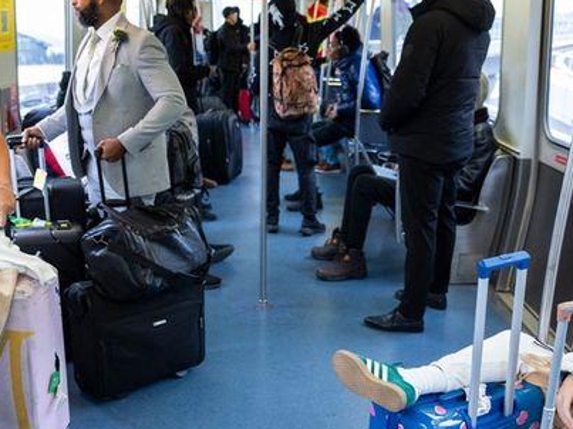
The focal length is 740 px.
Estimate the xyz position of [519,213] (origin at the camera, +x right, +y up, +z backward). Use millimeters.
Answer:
(1607, 4, -5177)

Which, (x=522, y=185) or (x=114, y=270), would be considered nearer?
(x=114, y=270)

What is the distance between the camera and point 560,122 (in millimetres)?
4967

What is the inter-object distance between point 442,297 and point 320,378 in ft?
4.33

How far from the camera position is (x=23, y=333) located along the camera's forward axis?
9.00 feet

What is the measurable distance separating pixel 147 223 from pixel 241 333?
1.17 m

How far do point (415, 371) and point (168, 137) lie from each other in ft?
11.8

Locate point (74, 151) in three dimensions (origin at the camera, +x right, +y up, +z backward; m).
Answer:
(-1.14, 0.34, -3.99)

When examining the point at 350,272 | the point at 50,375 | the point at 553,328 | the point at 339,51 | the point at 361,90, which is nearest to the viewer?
the point at 50,375

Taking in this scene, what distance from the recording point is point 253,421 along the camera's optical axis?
3.48m

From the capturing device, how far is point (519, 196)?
17.0 ft

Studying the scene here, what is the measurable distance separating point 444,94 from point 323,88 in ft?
21.2

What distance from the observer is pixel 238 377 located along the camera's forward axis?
392 cm

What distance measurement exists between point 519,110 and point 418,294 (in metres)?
1.70

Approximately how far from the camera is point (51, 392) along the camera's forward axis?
2933 millimetres

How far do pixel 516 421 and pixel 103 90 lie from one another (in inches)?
102

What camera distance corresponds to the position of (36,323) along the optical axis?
2762 millimetres

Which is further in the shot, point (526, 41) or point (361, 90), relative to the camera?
point (361, 90)

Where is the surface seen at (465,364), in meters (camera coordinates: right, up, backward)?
(0.54, -0.45, -2.25)

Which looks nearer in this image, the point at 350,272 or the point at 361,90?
the point at 350,272

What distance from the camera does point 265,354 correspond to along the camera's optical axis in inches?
165

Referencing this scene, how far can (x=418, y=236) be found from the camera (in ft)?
14.0

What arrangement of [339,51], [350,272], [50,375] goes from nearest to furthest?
[50,375] → [350,272] → [339,51]
